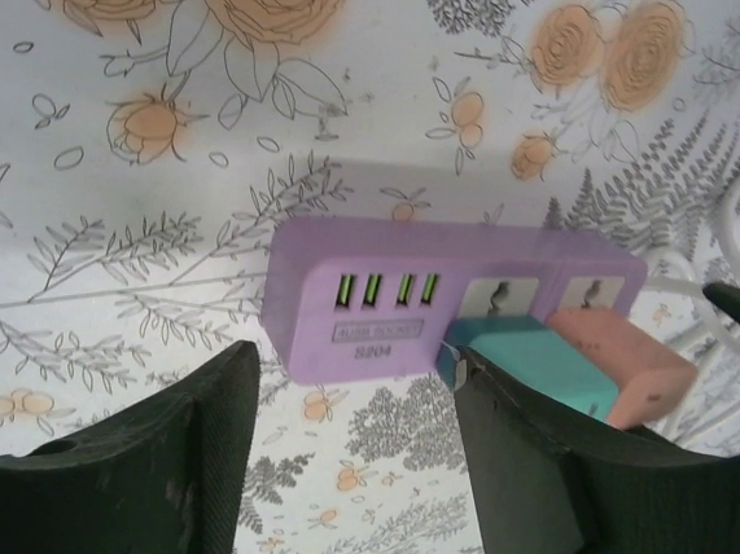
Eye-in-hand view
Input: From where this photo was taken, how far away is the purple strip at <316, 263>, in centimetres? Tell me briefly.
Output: Roughly 14.9 cm.
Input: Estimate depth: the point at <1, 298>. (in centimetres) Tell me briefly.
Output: It's about 14.2 cm away.
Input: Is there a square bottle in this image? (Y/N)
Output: N
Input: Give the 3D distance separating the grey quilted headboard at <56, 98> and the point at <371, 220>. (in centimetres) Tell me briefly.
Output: I can't see the grey quilted headboard here.
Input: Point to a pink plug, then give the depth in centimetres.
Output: <621, 366>, 17.8 cm
